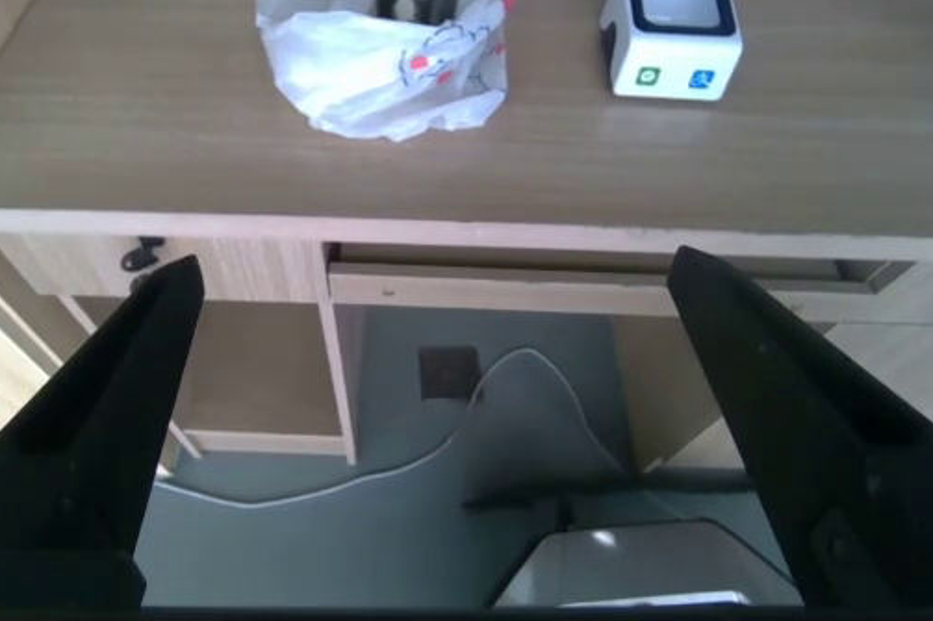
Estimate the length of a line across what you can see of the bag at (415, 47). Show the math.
Actual size ≈ 21.1 cm
Edge pixels: (266, 47), (503, 47)
Size in the image = 503 − 266 = 237 px
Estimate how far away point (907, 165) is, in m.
0.505
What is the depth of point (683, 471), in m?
1.052
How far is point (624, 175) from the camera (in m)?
0.497
